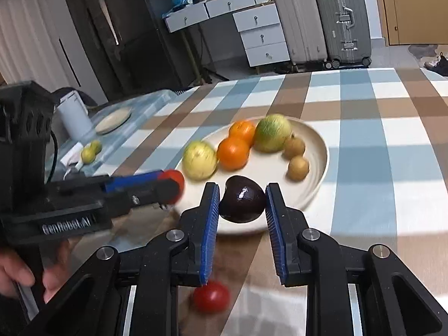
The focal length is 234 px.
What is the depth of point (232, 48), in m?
2.103
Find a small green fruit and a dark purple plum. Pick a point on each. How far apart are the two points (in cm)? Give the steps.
Small green fruit: at (92, 153), depth ≈ 64.8 cm
Dark purple plum: at (244, 206), depth ≈ 11.4 cm
Offset in the image plane ≈ 48.8 cm
Depth offset = 64.8 − 11.4 = 53.4 cm
Distance = √(offset in the image plane² + depth offset²) = √(48.8² + 53.4²) = 72.3 cm
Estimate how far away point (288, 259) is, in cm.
6.8
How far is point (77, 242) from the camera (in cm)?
24.8
